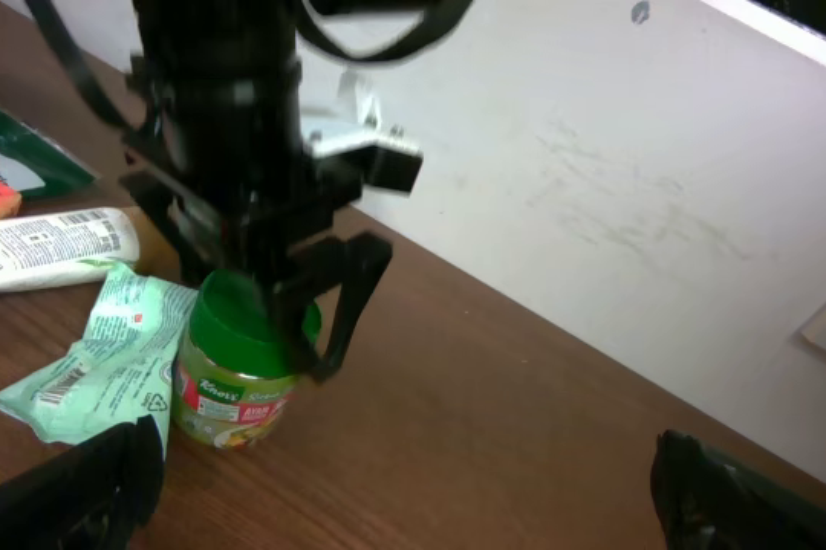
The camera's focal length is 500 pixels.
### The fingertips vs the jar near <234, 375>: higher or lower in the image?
Lower.

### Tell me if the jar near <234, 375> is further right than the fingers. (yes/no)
No.

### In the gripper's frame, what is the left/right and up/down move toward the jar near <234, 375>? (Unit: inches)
left by 3.1, down by 2.9

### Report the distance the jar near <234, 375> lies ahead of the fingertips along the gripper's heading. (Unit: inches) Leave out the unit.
5.0

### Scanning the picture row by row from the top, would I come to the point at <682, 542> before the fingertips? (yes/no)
No.

